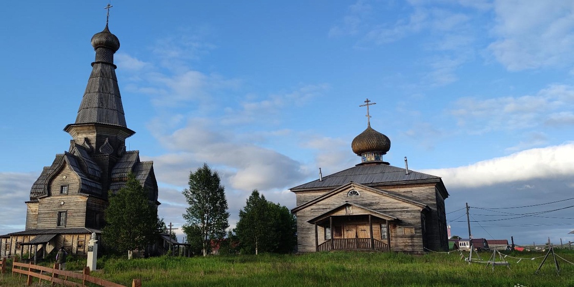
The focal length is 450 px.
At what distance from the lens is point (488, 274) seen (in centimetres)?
1560

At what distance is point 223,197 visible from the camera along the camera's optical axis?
34250mm

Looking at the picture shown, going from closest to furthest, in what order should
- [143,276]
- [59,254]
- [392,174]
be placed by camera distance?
[143,276] → [59,254] → [392,174]

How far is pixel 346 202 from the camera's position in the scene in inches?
1171

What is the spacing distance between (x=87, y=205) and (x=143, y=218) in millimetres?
7952

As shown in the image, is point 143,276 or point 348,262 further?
point 348,262

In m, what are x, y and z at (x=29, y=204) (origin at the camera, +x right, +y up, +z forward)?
(-22.87, -5.37, 39.72)

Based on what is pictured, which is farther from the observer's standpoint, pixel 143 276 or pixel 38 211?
pixel 38 211

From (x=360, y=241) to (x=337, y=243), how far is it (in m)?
1.66

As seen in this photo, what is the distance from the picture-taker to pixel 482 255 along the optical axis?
2506 centimetres

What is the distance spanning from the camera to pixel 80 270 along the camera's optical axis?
958 inches

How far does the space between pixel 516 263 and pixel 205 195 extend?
21325 mm

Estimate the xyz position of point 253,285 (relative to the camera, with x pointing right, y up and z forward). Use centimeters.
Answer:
(-103, -440, 1392)

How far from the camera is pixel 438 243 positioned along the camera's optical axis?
108 ft

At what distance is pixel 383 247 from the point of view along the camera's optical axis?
2875 centimetres

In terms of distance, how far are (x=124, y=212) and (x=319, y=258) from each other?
47.0 ft

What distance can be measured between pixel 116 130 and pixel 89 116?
270 centimetres

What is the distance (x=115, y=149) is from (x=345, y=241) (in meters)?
24.1

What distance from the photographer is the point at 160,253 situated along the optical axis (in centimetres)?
3925

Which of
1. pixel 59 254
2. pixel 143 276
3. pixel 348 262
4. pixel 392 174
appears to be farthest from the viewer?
pixel 392 174

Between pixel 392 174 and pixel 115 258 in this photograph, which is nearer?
pixel 115 258

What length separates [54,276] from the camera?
53.9 feet

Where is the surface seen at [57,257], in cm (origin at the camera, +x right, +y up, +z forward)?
(-1512, -750, 2948)
